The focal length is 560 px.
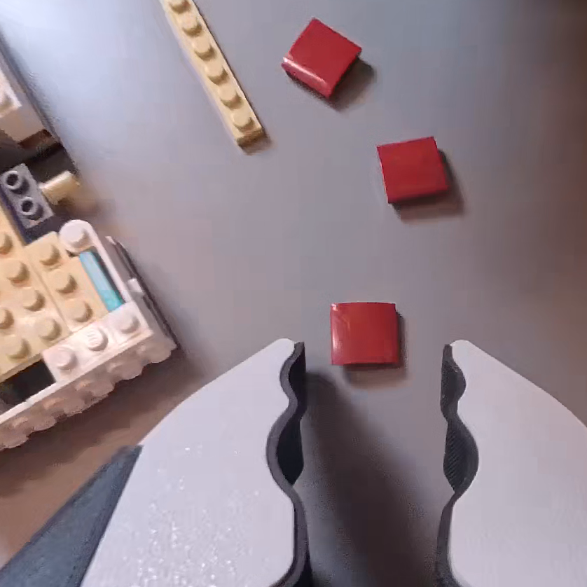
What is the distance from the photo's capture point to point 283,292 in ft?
0.512

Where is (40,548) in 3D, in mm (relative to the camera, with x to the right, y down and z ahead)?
(-33, 35, 76)

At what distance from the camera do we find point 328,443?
14.3 cm

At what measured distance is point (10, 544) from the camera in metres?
0.146

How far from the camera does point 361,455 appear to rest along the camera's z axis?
0.461 feet

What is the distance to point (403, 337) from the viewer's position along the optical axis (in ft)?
0.486

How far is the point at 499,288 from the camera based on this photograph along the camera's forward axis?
14.8cm

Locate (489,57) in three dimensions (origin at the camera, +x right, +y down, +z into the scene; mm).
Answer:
(58, -65, 168)

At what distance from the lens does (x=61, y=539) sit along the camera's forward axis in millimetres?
77

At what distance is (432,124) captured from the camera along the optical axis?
165mm

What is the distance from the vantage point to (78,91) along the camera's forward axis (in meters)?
0.181
